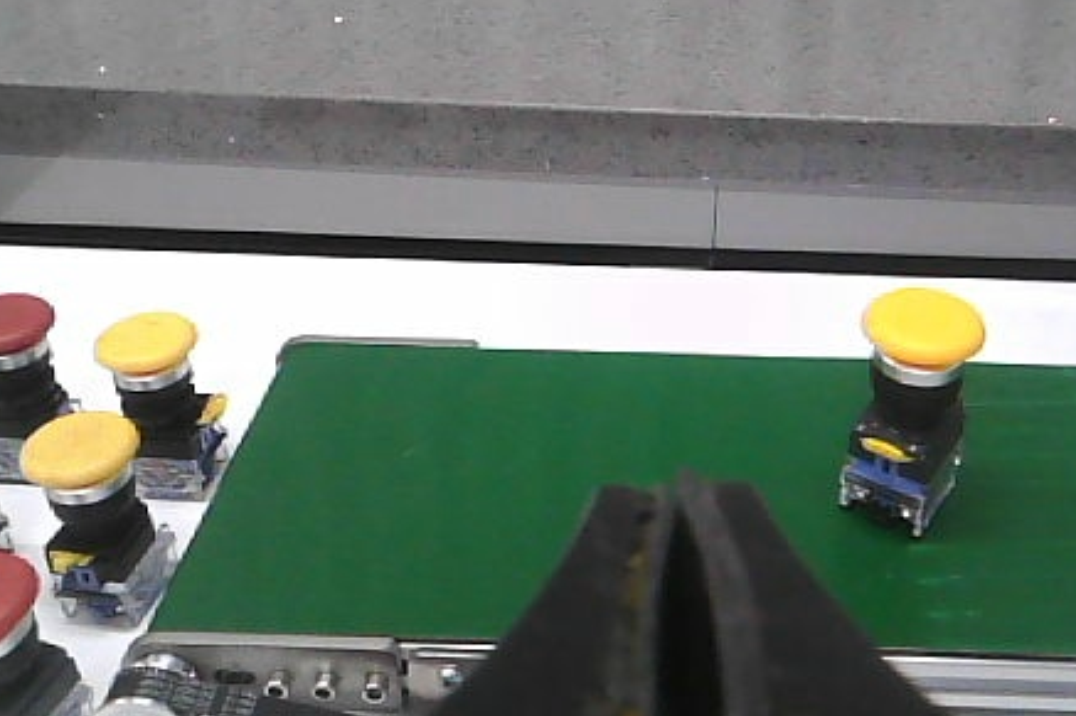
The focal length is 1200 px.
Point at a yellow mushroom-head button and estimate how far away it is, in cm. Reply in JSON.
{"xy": [146, 343], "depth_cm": 47.7}
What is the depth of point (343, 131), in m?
0.63
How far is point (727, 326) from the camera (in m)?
0.62
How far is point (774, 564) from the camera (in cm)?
9.9
